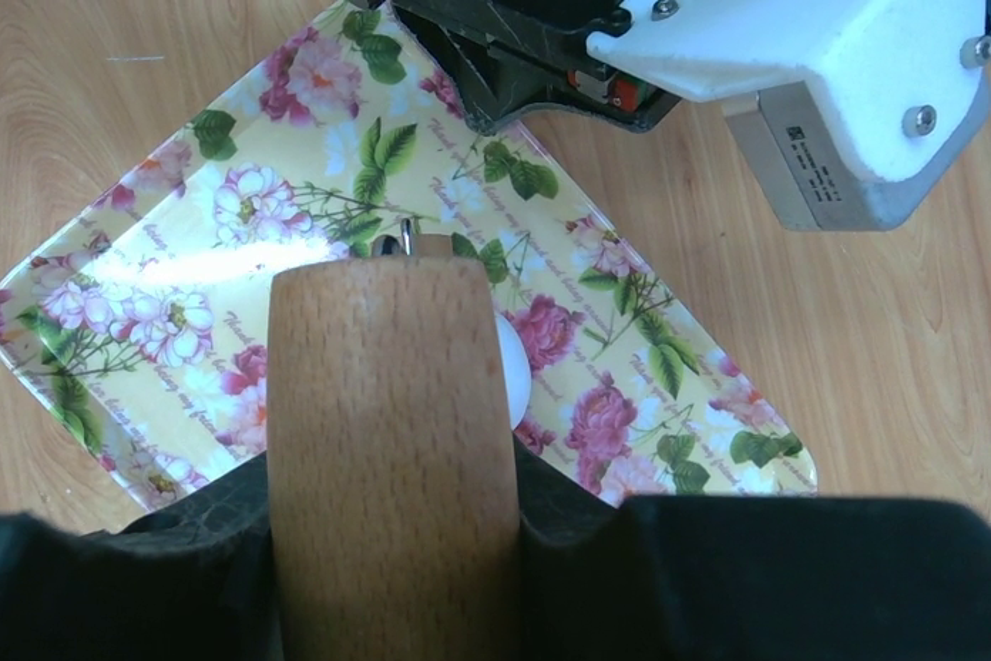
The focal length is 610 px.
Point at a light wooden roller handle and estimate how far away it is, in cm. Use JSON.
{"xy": [393, 473], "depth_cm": 7.3}
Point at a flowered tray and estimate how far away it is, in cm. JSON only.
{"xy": [329, 150], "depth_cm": 25.7}
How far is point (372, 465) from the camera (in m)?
0.073
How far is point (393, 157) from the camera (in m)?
0.261
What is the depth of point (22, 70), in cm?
24.6
